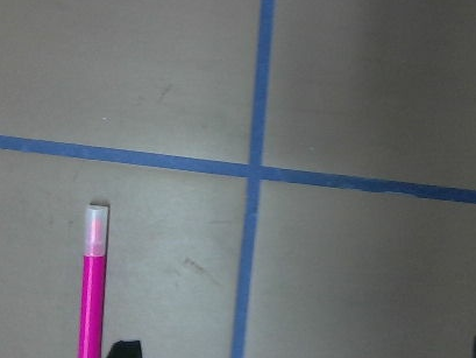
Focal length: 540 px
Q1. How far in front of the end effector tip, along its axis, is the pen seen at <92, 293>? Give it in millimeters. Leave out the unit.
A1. 233

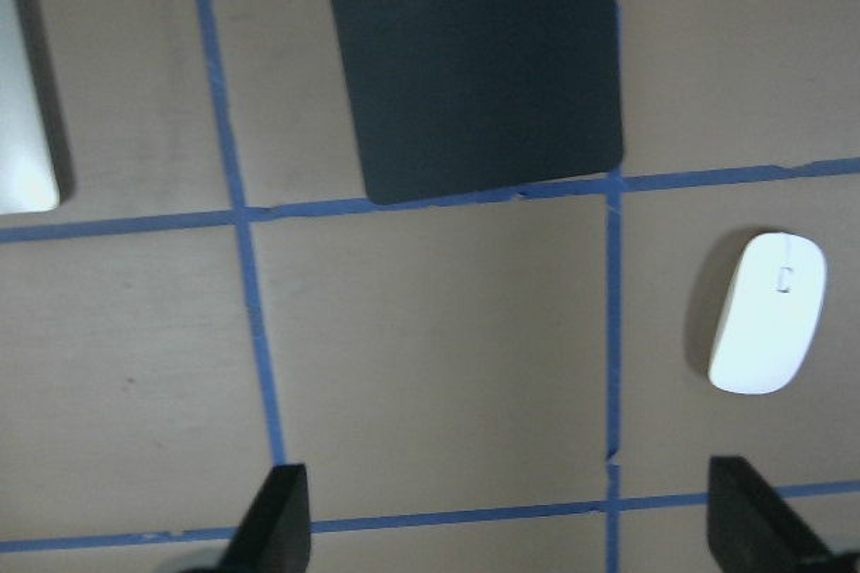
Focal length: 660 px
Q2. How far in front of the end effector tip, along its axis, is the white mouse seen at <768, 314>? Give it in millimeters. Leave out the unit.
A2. 256

